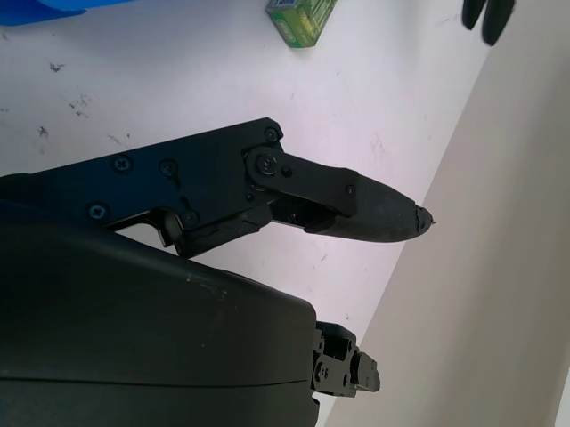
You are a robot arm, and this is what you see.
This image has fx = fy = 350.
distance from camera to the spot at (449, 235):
0.563 meters
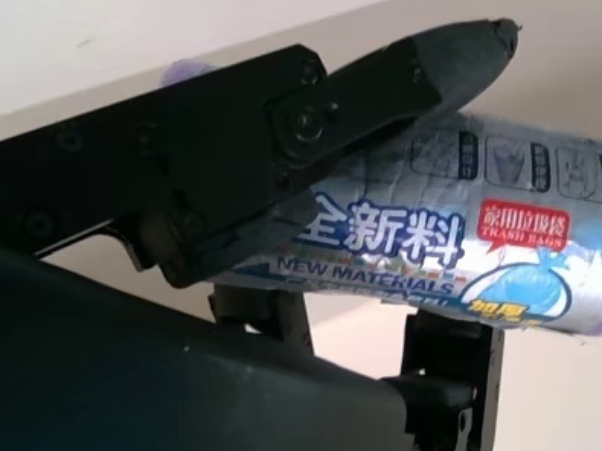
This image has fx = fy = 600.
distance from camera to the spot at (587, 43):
0.634 meters
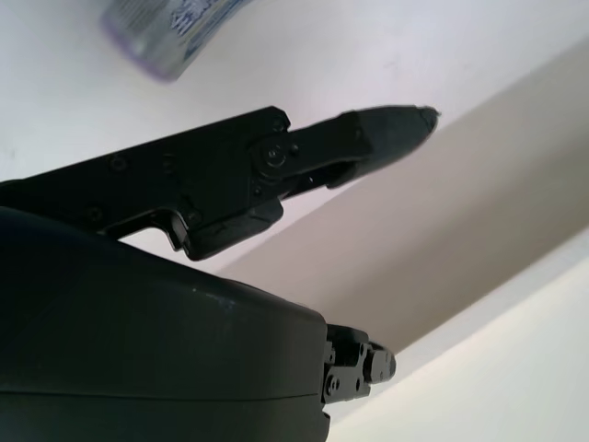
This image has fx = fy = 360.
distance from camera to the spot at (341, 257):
0.577 meters
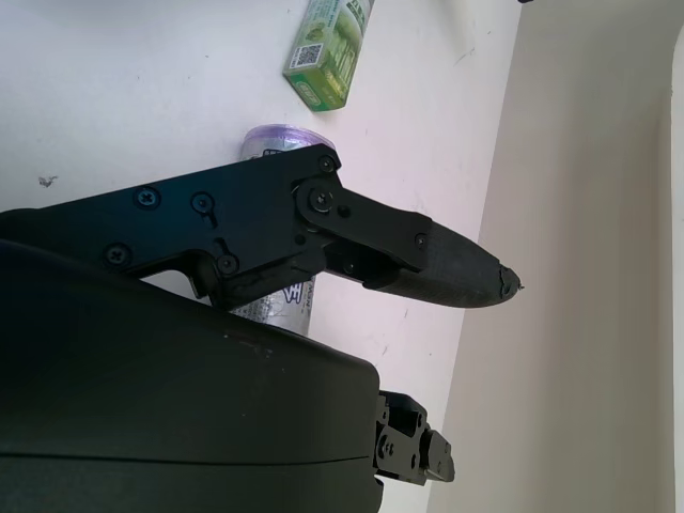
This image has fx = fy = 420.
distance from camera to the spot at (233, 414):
0.065 meters
